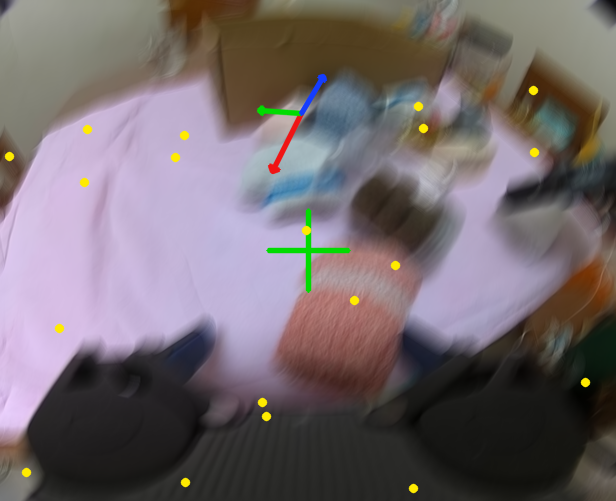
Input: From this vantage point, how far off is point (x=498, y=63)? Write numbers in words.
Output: thirty-four centimetres
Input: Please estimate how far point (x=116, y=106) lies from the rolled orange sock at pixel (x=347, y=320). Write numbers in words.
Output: forty-seven centimetres
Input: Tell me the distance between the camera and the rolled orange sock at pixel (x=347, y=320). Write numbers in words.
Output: thirteen centimetres
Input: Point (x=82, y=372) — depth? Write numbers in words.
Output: seven centimetres
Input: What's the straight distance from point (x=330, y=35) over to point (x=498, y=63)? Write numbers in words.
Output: thirty-eight centimetres
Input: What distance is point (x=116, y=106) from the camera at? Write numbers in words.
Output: thirty-four centimetres
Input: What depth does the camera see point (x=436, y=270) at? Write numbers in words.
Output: twenty centimetres
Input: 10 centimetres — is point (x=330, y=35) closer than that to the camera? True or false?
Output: false
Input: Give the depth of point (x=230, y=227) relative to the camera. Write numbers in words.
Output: twenty-one centimetres
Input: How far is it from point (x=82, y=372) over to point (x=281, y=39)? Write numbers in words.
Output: twenty-eight centimetres
